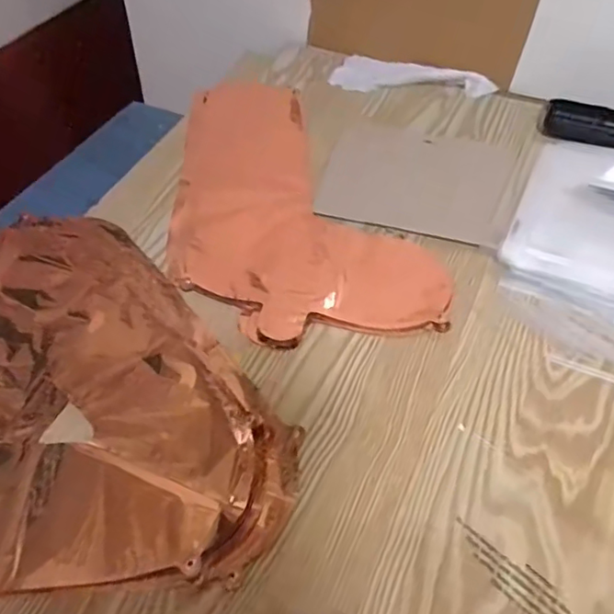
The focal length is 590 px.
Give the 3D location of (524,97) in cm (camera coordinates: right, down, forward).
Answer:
(26.5, -26.2, 77.0)

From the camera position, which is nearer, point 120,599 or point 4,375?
point 120,599

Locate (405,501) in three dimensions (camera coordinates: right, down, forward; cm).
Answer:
(6.7, 13.8, 42.9)

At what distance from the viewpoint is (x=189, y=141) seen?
697mm

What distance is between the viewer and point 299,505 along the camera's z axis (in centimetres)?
42.0

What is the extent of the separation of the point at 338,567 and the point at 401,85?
2.001 ft

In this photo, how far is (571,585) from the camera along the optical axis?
1.313 feet

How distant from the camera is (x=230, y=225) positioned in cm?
59.9

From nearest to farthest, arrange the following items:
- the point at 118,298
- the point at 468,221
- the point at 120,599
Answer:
the point at 120,599, the point at 118,298, the point at 468,221

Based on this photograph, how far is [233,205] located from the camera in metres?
0.62

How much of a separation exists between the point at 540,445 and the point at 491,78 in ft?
1.68

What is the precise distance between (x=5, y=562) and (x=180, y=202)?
15.21 inches

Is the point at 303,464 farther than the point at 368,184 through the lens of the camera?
No

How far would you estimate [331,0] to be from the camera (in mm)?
796

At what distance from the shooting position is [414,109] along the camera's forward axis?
0.75 metres

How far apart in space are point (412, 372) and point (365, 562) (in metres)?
0.16

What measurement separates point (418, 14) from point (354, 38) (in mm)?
90

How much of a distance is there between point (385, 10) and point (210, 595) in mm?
727

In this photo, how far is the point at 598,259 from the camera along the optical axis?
58.1cm

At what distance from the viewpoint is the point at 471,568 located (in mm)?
402

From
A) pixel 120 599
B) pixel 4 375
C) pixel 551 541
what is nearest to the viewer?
pixel 120 599

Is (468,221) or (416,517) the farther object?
(468,221)

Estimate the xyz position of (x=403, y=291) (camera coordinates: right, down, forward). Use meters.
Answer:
(0.083, -0.014, 0.550)
